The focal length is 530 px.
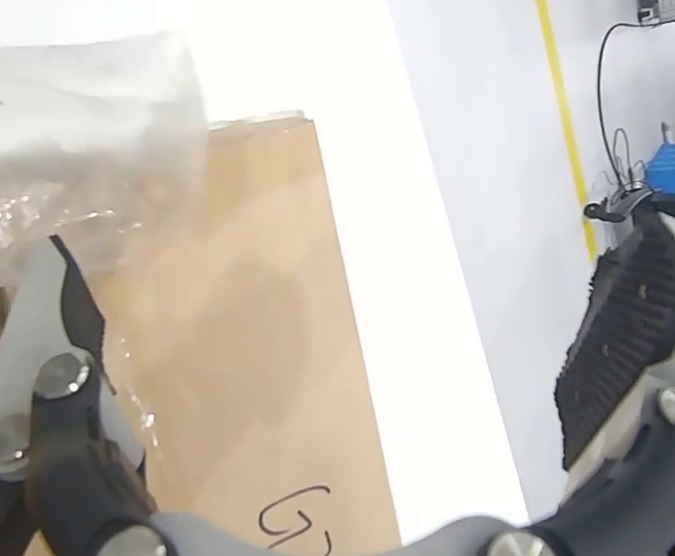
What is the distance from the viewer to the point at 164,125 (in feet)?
0.514

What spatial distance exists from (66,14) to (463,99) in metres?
1.487

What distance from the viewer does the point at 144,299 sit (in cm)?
16.3

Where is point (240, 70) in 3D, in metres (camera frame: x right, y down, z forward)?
(-0.071, -0.143, 0.353)

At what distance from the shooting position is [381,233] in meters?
0.466

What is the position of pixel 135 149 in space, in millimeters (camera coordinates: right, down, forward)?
(-61, -37, 152)

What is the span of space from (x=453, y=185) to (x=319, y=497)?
1.455 metres

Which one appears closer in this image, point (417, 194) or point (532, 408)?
point (417, 194)

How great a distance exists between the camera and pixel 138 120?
0.502 ft

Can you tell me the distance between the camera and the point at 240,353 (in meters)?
0.190

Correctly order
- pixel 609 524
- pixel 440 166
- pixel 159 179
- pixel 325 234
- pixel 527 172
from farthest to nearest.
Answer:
pixel 527 172
pixel 440 166
pixel 325 234
pixel 159 179
pixel 609 524

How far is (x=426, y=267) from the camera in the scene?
1.682 feet

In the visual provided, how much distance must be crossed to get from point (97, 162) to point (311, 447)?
136 mm

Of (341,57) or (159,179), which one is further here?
(341,57)

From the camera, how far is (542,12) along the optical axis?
1.956 m

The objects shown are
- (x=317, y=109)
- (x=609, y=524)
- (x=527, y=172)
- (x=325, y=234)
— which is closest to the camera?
(x=609, y=524)

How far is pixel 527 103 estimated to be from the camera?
188.2 cm

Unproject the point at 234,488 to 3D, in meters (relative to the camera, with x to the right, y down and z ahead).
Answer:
(-0.038, 0.075, 0.195)

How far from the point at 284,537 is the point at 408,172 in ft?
1.128

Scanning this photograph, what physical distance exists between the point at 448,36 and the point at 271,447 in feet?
5.225

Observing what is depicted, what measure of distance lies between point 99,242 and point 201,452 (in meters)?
0.079

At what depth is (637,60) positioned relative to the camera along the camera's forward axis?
8.944 ft

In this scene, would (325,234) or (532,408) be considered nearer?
(325,234)
